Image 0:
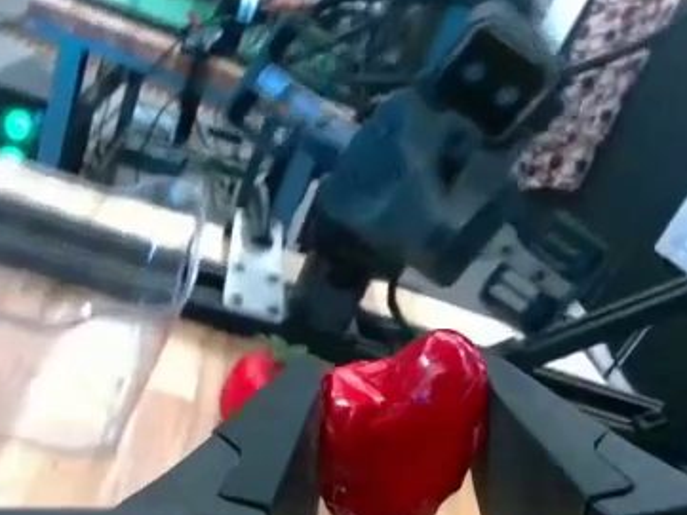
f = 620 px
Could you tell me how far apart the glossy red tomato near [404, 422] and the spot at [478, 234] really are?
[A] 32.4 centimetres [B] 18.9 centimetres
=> [B]
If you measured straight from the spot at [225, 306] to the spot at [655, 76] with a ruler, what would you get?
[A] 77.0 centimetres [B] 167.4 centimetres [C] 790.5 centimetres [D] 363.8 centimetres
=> [D]
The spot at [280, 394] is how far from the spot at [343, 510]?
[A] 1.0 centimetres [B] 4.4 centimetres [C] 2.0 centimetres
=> [C]
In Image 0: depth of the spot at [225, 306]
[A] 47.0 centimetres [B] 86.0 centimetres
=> [A]
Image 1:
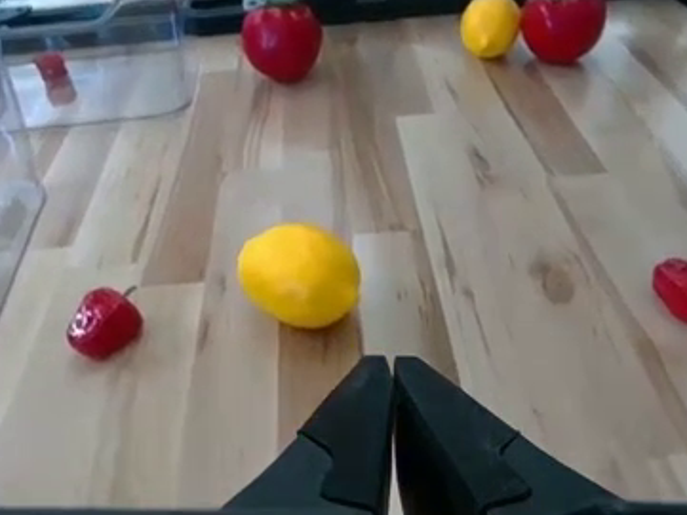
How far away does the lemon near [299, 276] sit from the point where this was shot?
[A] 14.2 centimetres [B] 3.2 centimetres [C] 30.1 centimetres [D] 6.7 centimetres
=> [C]
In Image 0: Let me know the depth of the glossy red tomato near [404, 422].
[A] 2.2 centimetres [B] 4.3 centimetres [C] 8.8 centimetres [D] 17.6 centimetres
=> [C]
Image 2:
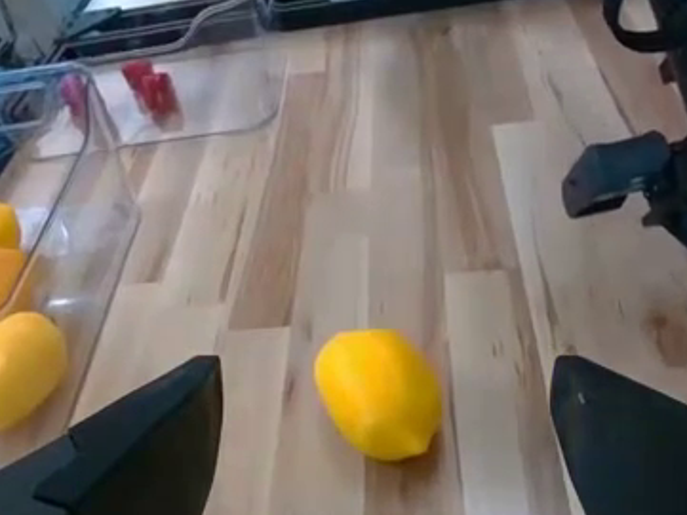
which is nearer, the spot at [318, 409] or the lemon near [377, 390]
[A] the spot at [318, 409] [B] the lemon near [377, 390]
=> [B]
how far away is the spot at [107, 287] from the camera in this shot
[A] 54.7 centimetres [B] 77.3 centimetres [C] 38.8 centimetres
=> [C]
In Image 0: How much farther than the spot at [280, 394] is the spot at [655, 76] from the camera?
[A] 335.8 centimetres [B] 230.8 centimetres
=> [A]
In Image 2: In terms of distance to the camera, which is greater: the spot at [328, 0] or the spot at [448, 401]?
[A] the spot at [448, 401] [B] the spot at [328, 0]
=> [B]
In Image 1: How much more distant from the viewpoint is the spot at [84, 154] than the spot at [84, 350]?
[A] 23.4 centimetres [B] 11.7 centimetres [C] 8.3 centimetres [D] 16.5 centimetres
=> [D]
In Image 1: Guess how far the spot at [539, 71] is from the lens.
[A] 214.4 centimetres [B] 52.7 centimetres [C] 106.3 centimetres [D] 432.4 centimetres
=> [B]
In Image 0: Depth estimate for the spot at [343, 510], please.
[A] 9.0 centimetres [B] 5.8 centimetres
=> [A]
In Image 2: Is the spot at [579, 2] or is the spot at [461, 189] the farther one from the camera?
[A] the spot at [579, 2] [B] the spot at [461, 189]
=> [A]
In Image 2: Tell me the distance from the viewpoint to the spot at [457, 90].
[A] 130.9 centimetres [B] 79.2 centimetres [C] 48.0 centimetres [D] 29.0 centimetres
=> [C]
